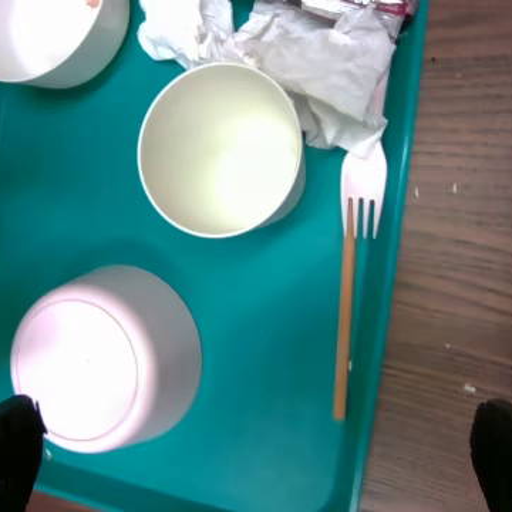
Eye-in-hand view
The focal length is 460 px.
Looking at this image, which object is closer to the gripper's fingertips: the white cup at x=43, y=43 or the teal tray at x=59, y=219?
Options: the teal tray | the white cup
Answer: the teal tray
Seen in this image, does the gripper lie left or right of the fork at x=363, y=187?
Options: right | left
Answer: left
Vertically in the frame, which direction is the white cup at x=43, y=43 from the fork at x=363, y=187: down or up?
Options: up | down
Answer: up
